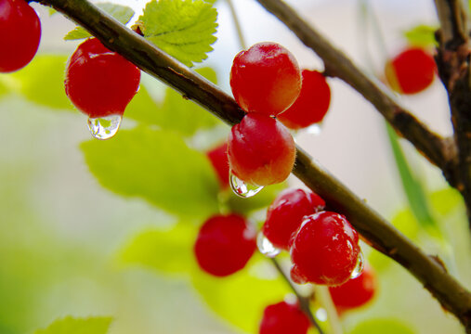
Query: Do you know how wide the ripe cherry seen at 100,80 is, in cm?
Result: 1.2 centimeters
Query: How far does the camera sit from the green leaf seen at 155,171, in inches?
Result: 6.9 inches
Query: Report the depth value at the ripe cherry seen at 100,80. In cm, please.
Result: 12.7 centimeters
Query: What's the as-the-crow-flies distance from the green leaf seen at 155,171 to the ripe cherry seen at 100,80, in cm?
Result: 5.0 centimeters
